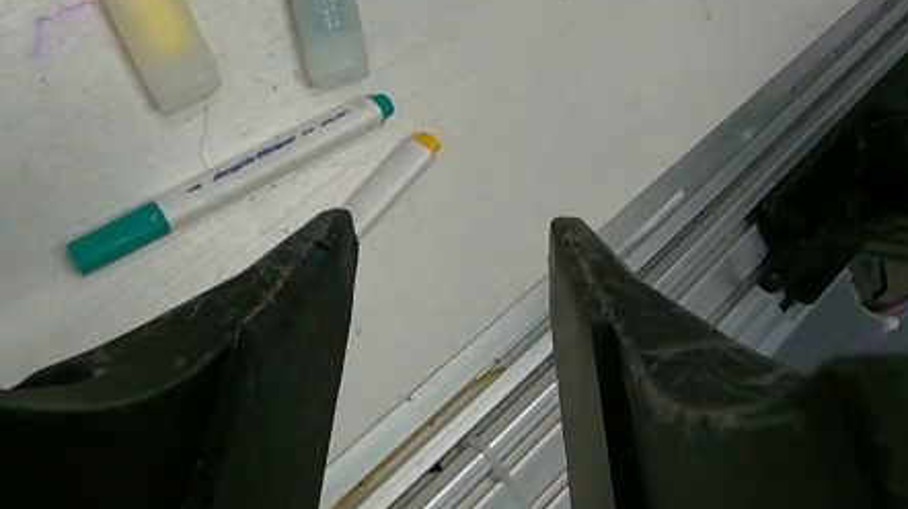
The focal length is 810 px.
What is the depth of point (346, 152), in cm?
31.0
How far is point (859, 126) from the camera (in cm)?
47.5
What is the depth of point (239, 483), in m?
0.082
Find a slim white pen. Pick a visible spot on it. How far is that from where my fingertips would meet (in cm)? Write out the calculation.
Where the fingertips would meet: pixel (448, 234), depth ≈ 14.9 cm
Slim white pen: pixel (325, 134), depth ≈ 29.5 cm
Ahead = object depth − fingertip depth = 29.5 − 14.9 = 14.6 cm
Right of the fingertips ≈ -5.0 cm
Down from the fingertips ≈ -2.0 cm
Total distance = √(ahead² + right² + down²) = √(14.6² + (-5.0)² + (-2.0)²) = 15.6 cm
